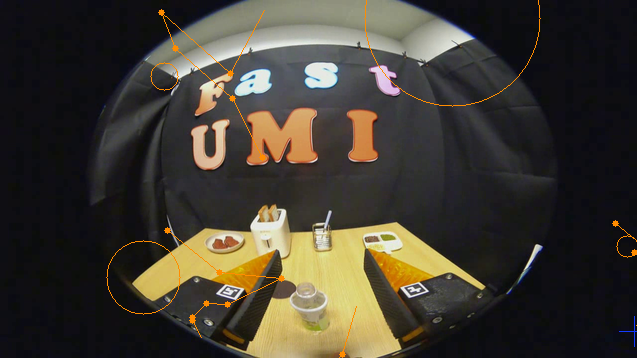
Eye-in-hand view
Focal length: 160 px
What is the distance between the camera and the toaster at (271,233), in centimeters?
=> 48.3
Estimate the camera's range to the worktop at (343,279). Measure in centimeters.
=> 39.8
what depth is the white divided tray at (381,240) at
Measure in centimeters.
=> 57.8
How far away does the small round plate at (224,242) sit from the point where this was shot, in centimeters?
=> 57.9
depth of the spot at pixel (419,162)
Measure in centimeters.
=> 77.8
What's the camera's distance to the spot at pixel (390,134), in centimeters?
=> 75.9
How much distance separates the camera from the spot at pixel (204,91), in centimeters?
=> 67.2
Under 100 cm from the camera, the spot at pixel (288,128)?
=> yes
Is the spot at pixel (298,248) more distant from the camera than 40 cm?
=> yes
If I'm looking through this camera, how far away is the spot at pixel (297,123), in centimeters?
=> 71.7
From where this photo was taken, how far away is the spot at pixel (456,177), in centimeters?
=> 70.6
